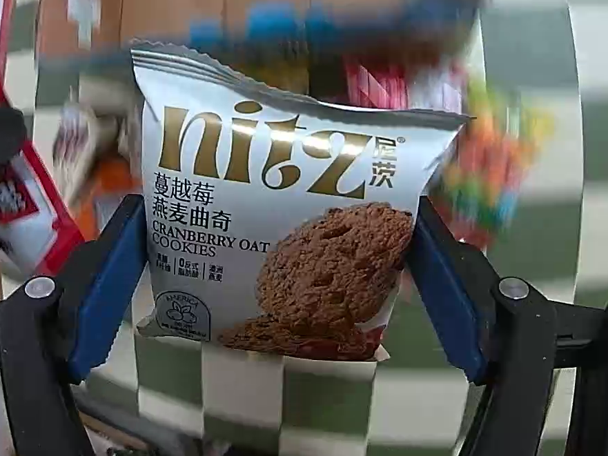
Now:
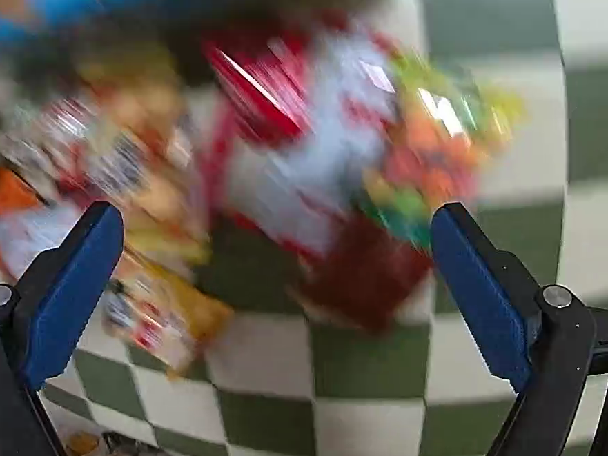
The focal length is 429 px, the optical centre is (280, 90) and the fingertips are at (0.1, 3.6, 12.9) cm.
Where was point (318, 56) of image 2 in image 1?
[413, 81]
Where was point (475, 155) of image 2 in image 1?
[518, 162]
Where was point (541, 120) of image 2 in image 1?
[565, 138]
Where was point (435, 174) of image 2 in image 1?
[491, 172]
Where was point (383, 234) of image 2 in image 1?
[451, 218]
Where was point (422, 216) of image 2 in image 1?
[482, 205]
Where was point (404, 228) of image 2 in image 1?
[469, 212]
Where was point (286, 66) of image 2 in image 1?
[392, 86]
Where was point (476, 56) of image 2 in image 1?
[519, 87]
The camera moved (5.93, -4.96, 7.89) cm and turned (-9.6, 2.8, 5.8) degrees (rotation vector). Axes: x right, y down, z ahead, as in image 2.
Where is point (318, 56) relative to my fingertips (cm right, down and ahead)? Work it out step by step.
Match in image 1: (413, 81)
Lens distortion: small
Without the rotation = (413, 81) rotated by (9.6, -2.8, -5.8) degrees = (388, -4)
Disparity in x = 388 - 318 = 70 px
Pixels from centre = 388 - 280 = 108 px
Depth = (focal length · move right - pixels from centre · move ahead) / disparity = (429 · 5.93 - 108 · 7.89) / 70 = (2543.97 - 852.12) / 70 = 1691.85 / 70 = 24.2 cm
Right of the camera = (x - centre x) · depth / focal length = (318 - 280) · 24.2 / 429 = 2.1 cm
Down from the camera = (y - centre y) · depth / focal length = (56 - 90) · 24.2 / 429 = -1.9 cm
Offset = (right, down, depth) - fingertips = (2.1, -1.9, 24.2) - (0.1, 3.6, 12.9) = (2.0, -5.5, 11.3) cm
Would closing now pinch that exact spot? no
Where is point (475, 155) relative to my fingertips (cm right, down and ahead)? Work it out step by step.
Match in image 1: (518, 162)
Lens distortion: noticeable, but triangulation still works here
Without the rotation = (518, 162) rotated by (9.6, -2.8, -5.8) degrees = (492, 66)
Disparity in y = 66 - 155 = -89 px
Pixels from centre = 66 - 90 = -24 px
Depth = (focal length · move down - pixels from centre · move ahead) / disparity = (429 · (-4.96) - (-24) · 7.89) / (-89) = (-2127.84 - (-189.36)) / (-89) = -1938.48 / (-89) = 21.8 cm
Right of the camera ≈ 10.8 cm
Down from the camera ≈ 3.6 cm
Offset = (right, down, depth) - fingertips = (10.8, 3.6, 21.8) - (0.1, 3.6, 12.9) = (10.7, 0.0, 8.9) cm
Would closing now pinch that exact spot? no
